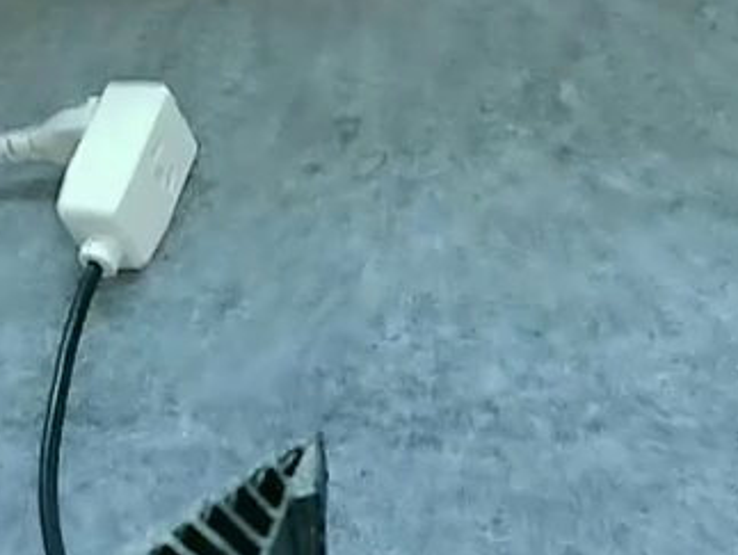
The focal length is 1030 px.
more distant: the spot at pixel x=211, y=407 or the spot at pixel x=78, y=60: The spot at pixel x=78, y=60.
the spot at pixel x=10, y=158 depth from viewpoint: 31 cm.
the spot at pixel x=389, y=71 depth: 32 cm.
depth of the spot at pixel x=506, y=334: 26 cm.
